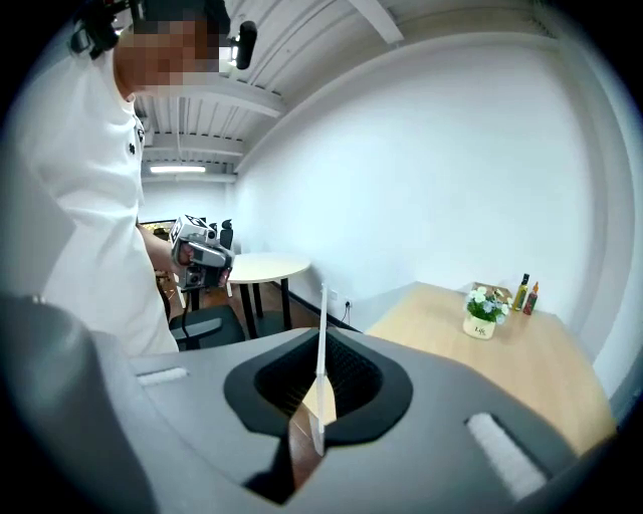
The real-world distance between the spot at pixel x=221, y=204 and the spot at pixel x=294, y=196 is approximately 3.9 metres.
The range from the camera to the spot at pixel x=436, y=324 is 0.5 metres.
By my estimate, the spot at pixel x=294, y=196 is 1.9 metres from the camera.
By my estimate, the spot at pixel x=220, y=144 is 2.6 metres from the camera.
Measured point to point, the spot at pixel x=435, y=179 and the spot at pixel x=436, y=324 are 0.8 metres apart.
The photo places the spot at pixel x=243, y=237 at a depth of 3.8 metres.
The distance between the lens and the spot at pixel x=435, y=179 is 0.8 metres.
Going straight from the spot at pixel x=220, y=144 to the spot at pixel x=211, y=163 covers 1.7 metres.
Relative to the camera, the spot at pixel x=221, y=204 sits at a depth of 4.3 metres.
